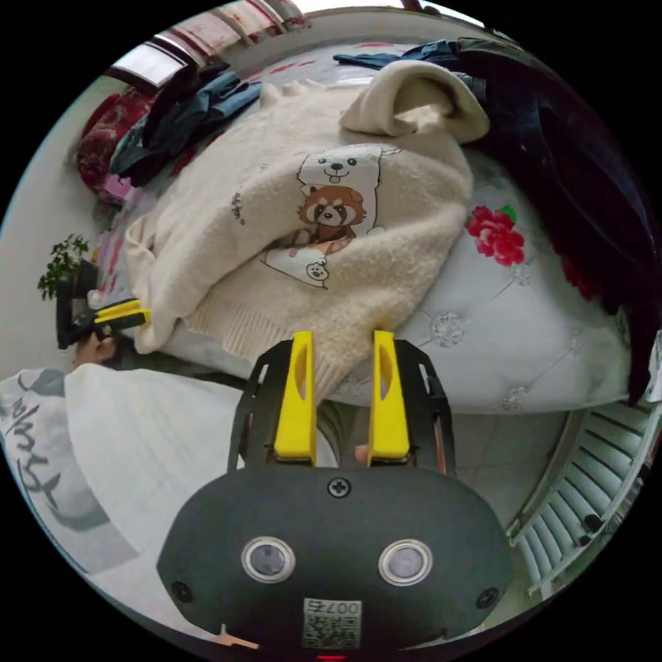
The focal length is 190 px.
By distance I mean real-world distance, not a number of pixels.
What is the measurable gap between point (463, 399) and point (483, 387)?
0.97 inches

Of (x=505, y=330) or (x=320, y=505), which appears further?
(x=505, y=330)

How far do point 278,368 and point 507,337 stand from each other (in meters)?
0.216

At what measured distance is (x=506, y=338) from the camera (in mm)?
152

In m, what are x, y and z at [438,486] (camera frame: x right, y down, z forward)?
(0.031, 0.043, 0.041)

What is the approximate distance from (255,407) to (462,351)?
0.183 m

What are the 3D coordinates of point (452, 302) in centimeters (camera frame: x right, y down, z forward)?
(11.8, -3.5, 16.8)

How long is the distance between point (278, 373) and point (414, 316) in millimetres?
139

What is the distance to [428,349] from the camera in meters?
0.171

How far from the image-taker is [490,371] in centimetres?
15.7

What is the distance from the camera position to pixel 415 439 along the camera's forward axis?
6.1 cm

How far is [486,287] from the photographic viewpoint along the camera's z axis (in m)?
0.160

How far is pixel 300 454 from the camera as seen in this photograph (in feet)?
0.198

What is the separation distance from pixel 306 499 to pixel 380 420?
0.128 ft

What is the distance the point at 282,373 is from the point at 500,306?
0.705ft

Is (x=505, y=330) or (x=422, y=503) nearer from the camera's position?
(x=422, y=503)

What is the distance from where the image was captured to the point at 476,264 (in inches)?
6.45

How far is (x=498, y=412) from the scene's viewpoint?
0.524ft

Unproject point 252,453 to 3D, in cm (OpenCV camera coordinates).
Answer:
(-2.9, 4.1, 5.9)

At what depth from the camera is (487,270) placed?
0.526 ft
